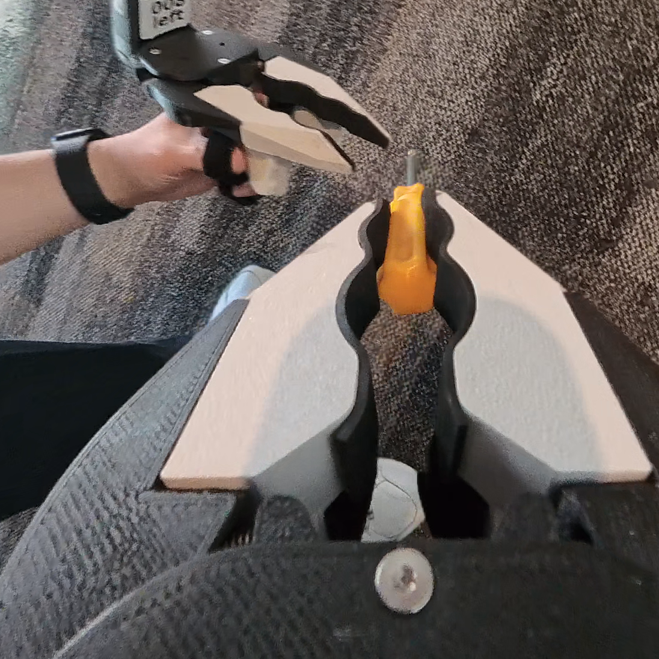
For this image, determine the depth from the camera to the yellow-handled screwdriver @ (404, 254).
Depth: 127 millimeters.

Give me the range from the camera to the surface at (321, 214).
Roughly 740 millimeters from the viewpoint.

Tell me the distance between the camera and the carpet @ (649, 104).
Roughly 489 millimeters from the viewpoint.

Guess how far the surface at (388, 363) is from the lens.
Around 715 millimeters.

